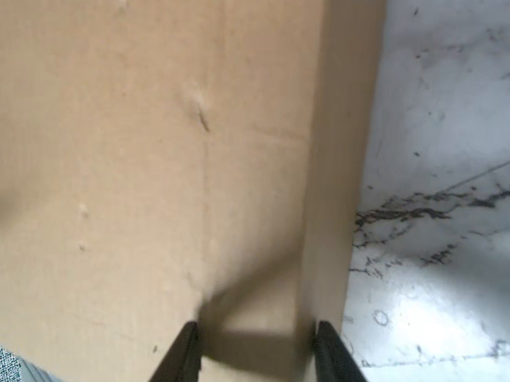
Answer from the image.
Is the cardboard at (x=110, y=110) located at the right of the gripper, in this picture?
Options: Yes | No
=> No
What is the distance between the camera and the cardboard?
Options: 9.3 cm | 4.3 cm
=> 9.3 cm
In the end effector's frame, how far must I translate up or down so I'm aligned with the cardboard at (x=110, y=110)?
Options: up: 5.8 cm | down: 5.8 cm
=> up: 5.8 cm
